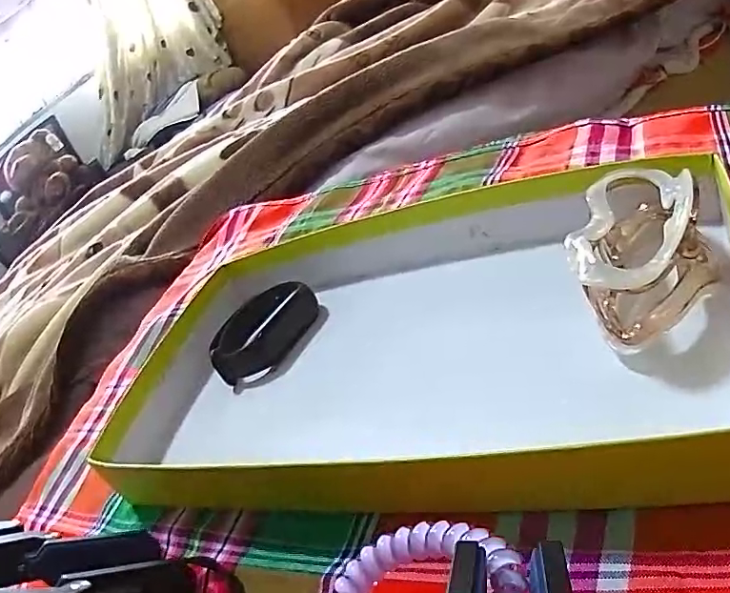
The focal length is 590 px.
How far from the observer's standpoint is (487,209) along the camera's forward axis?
0.27m

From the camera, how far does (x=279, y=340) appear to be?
0.29 meters

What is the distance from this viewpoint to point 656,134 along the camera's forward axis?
302 millimetres

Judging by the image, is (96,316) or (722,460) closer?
(722,460)

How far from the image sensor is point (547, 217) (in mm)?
259

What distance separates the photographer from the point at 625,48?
2.092 ft

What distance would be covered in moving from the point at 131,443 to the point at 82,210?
139.6cm

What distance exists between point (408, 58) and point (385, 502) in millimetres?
596

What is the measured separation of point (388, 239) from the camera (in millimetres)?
301

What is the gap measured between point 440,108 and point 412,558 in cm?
55.0

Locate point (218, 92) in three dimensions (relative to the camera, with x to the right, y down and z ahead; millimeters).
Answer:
(-654, -884, 2374)

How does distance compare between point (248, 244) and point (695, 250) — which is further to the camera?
point (248, 244)

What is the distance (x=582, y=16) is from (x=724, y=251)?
1.907 ft

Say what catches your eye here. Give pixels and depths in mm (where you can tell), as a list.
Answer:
- purple spiral hair tie (378, 570)
- yellow-green box (450, 484): 158 mm
- black wristband (266, 332): 284 mm

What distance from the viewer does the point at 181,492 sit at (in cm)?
22.5

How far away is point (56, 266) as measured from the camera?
3.734ft

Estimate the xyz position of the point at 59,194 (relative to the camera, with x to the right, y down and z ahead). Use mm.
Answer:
(-1180, -431, 2016)

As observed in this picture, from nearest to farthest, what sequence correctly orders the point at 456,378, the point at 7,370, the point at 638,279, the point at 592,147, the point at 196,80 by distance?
the point at 638,279
the point at 456,378
the point at 592,147
the point at 7,370
the point at 196,80
